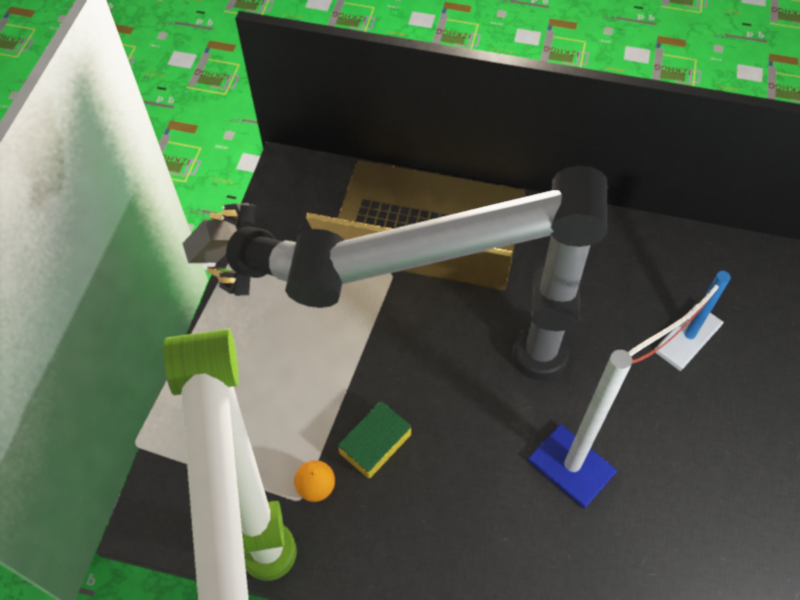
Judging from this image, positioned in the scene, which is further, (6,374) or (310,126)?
(310,126)

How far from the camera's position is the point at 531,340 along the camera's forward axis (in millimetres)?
1435

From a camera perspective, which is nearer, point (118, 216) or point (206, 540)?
point (206, 540)

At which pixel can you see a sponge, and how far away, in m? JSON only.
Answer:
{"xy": [375, 439], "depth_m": 1.398}

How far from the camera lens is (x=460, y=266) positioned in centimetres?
148.9

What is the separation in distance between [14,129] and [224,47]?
1.538 meters

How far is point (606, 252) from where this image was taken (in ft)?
5.312

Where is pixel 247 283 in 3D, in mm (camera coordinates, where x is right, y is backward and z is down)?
(-222, -1284, -24)

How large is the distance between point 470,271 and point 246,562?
59.4cm

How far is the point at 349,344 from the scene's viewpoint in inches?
60.02

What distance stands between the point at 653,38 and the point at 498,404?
5.929 ft

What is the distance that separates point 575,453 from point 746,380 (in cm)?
36.8

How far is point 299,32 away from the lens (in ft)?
4.876

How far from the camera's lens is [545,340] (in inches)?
55.28

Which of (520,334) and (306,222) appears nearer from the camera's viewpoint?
(520,334)

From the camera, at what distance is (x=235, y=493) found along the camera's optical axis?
0.907m

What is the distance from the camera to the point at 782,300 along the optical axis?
5.133 feet

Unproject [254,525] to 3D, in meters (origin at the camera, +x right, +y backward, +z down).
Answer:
(-0.194, -1.174, 0.301)
